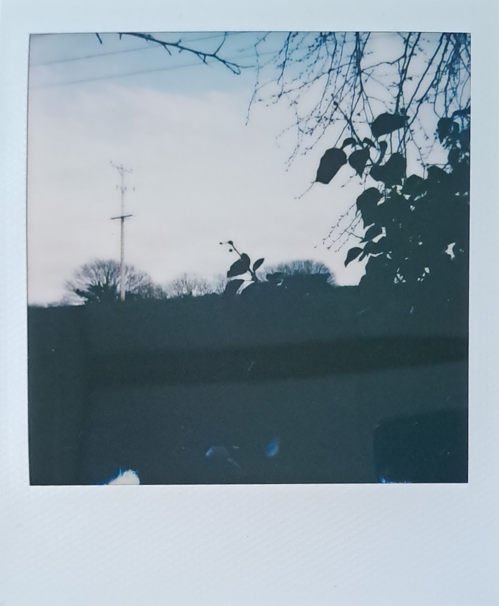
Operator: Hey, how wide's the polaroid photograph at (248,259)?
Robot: 80 mm
